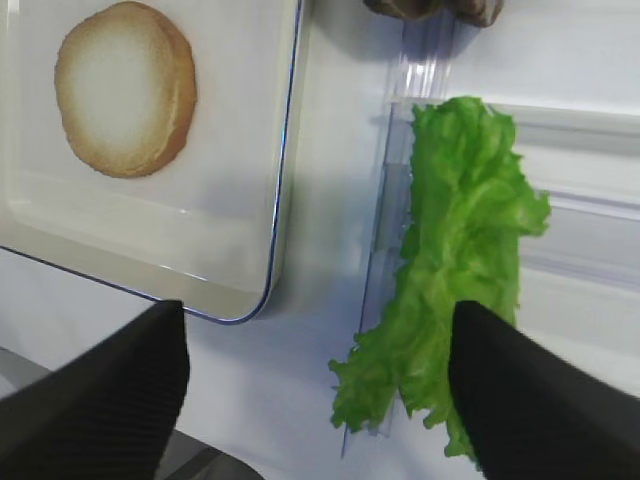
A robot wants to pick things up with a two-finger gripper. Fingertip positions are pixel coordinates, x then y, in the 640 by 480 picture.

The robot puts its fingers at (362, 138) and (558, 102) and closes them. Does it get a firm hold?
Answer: No

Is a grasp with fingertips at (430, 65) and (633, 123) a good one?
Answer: No

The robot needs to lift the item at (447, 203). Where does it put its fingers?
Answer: [[377, 235], [551, 305]]

